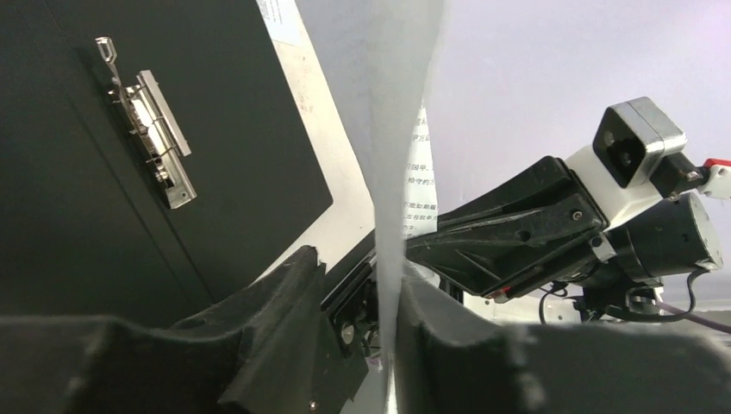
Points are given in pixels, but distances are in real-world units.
**Question:** Find the distance between point column 502, row 224 and point column 270, row 206. A rough figure will do. Don't use digits.
**Answer:** twenty-six centimetres

**Question:** I'm trying to tell which is farther from the camera, point column 502, row 224 or point column 280, row 335.
**Answer:** point column 502, row 224

**Question:** What depth does the camera see point column 671, row 222 at? A rough figure will do. Don't use digits.
**Answer:** twenty-six centimetres

**Question:** How far away from the viewer does point column 297, row 187 sit? A rough figure will do. Don't use digits.
**Answer:** forty-six centimetres

**Question:** Point column 499, row 226 and point column 280, row 335: distance? A rough figure will do. Don't use digits.
**Answer:** twenty centimetres

